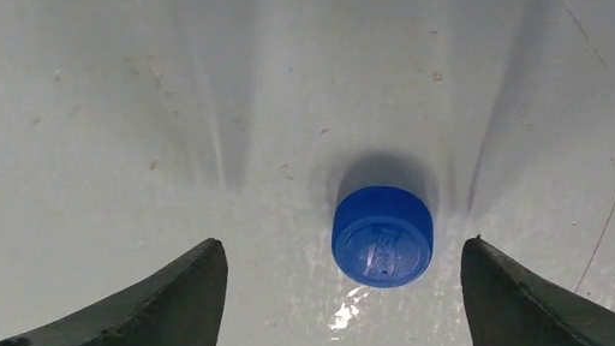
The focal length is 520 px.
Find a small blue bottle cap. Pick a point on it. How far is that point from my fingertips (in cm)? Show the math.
Where the fingertips would meet: pixel (342, 252), depth ≈ 14.9 cm
Small blue bottle cap: pixel (381, 240), depth ≈ 14.6 cm
Ahead = object depth - fingertip depth = 14.6 - 14.9 = -0.3 cm
Right of the fingertips ≈ 1.1 cm
Down from the fingertips ≈ -0.4 cm
Total distance = √(ahead² + right² + down²) = √((-0.3)² + 1.1² + (-0.4)²) = 1.2 cm
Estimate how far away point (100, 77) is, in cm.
14.1
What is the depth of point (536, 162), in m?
0.142
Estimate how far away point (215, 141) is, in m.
0.148
